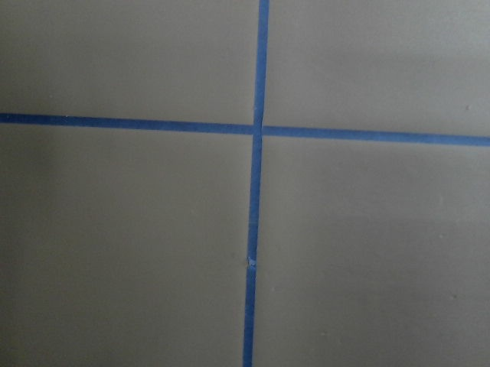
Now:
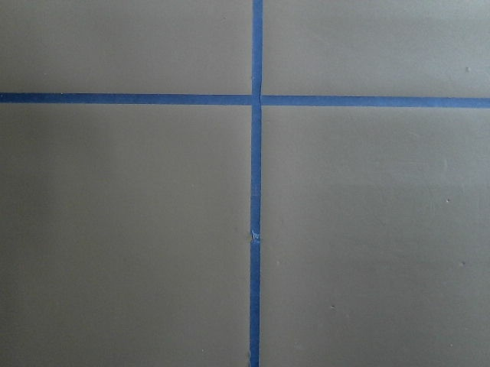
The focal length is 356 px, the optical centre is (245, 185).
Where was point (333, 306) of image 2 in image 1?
[325, 334]
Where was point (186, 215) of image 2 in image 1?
[185, 239]
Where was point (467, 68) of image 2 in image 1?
[467, 106]
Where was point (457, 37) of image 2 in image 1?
[459, 75]
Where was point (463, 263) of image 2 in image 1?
[453, 296]
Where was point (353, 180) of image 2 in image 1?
[349, 212]
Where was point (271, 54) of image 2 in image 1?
[274, 86]
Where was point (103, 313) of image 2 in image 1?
[101, 332]
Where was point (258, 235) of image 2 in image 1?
[254, 262]
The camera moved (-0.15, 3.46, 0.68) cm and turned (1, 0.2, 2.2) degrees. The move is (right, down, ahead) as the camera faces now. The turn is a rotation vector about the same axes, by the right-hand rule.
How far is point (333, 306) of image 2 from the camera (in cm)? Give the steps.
Same point in image 1: (325, 334)
Lens distortion: small
Without the rotation = (325, 334) rotated by (-1, -0.2, -2.2) degrees = (330, 338)
Disparity in y = 338 - 306 = 32 px
Pixels from centre = 338 - 185 = 153 px
Depth = (focal length * move down - pixels from centre * move ahead) / disparity = (356 * 3.46 - 153 * 0.68) / 32 = (1231.76 - 104.04) / 32 = 1127.72 / 32 = 35.2 cm
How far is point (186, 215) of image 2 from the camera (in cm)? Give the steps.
Same point in image 1: (185, 239)
Lens distortion: small
Without the rotation = (185, 239) rotated by (-1, -0.2, -2.2) degrees = (186, 248)
Disparity in y = 248 - 215 = 33 px
Pixels from centre = 248 - 185 = 63 px
Depth = (focal length * move down - pixels from centre * move ahead) / disparity = (356 * 3.46 - 63 * 0.68) / 33 = (1231.76 - 42.84) / 33 = 1188.92 / 33 = 36.0 cm
